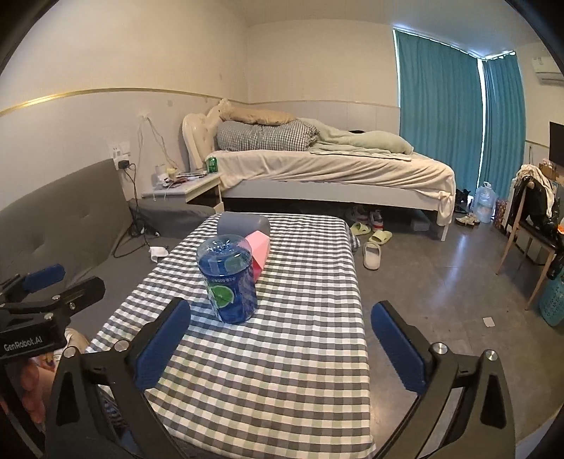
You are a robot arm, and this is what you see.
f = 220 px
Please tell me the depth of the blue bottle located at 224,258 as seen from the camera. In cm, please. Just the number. 25.0
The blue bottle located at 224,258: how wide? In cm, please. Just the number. 6.0
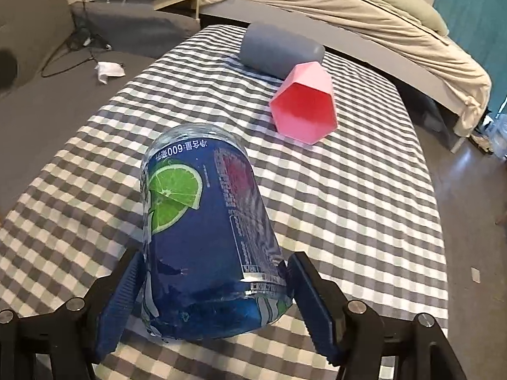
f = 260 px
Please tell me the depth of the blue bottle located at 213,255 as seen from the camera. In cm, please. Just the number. 9.2
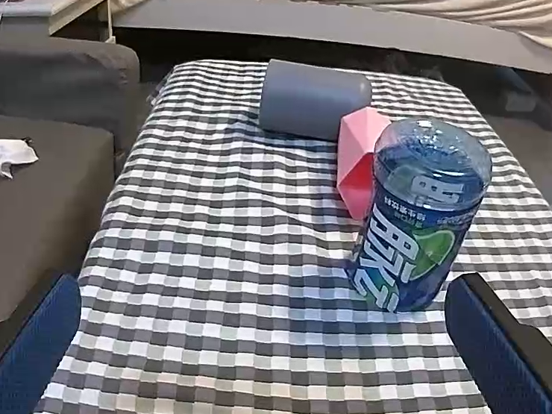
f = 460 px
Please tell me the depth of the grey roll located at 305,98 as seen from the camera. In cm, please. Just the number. 42.6
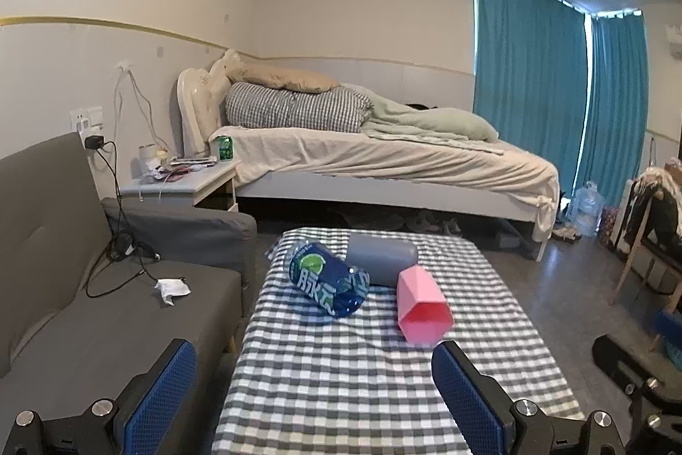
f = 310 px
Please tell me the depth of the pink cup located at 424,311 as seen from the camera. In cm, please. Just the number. 33.4
